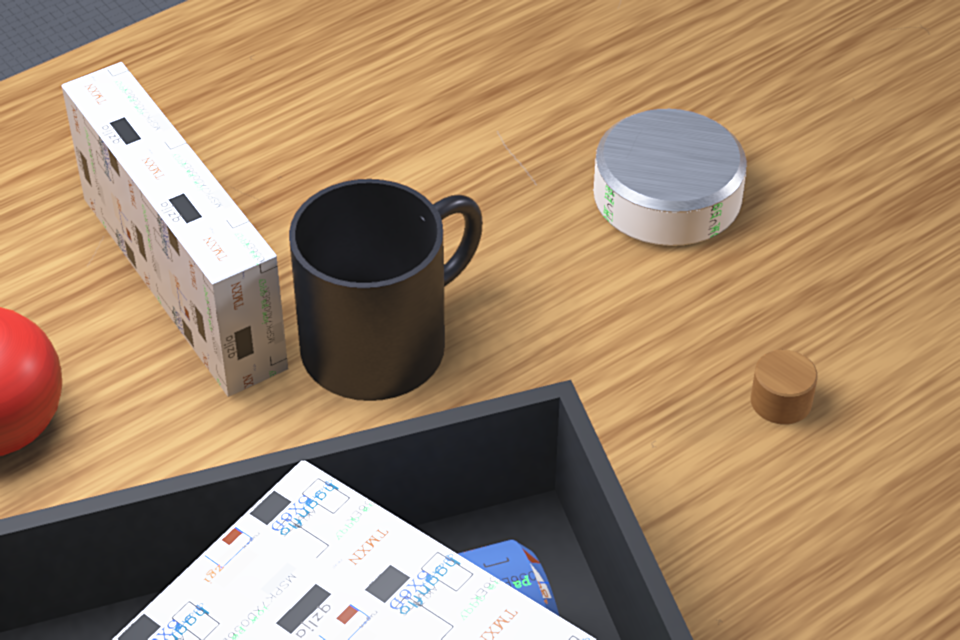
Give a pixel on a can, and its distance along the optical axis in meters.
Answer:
(669, 177), 1.086 meters

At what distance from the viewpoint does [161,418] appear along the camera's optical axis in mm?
1012

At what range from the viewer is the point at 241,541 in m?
0.84

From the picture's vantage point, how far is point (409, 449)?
3.009 feet

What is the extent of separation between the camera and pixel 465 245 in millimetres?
1047

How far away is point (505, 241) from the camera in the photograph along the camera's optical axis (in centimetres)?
110.1

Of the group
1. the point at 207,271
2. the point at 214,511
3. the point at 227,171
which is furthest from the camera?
the point at 227,171

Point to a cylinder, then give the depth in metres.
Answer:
(783, 386), 0.997 metres

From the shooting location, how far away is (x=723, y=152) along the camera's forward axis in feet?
3.61

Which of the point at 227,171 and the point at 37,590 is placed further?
the point at 227,171

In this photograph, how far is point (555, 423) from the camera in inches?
36.95

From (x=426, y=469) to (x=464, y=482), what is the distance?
26 mm

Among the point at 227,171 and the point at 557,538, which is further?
the point at 227,171

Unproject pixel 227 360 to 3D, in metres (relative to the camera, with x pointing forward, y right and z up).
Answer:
(1.002, -0.130, -0.021)

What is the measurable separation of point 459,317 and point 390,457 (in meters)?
0.16

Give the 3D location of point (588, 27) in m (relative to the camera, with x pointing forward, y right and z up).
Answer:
(1.231, 0.069, 0.185)

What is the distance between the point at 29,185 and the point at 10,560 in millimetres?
313

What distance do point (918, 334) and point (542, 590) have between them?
12.30 inches

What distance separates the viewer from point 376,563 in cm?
81.1
